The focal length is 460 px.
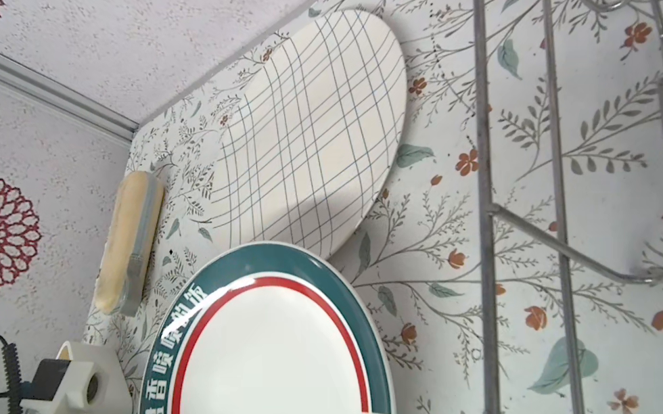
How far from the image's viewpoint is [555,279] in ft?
0.86

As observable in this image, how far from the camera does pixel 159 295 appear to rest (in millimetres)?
539

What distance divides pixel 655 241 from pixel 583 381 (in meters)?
0.07

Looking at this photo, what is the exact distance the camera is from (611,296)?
0.792 ft

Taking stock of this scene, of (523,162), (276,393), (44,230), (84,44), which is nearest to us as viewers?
(523,162)

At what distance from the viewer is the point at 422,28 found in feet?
1.25

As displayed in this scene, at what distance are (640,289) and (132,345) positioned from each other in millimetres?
520

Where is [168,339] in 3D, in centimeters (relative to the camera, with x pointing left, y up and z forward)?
(11.9, -8.9, 32.2)

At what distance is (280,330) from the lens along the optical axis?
319 millimetres

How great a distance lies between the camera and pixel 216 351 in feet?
1.07

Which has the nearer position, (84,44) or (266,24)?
(266,24)

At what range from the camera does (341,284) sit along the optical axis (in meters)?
0.29

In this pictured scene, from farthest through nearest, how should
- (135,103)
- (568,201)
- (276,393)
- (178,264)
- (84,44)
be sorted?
(135,103) > (84,44) > (178,264) > (276,393) > (568,201)

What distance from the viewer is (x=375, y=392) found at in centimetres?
25.7

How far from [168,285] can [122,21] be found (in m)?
0.35

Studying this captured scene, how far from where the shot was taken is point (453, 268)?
0.29 metres

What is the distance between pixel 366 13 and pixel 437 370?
11.57 inches

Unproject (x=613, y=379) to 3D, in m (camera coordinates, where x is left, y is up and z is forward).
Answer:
(-0.134, -0.077, 0.229)

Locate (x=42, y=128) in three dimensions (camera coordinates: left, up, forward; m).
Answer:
(0.492, 0.125, 0.735)

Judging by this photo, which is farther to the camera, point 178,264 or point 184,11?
point 184,11

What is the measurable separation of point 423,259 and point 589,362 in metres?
0.11

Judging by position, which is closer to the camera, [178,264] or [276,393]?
[276,393]

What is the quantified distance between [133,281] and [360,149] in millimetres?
354
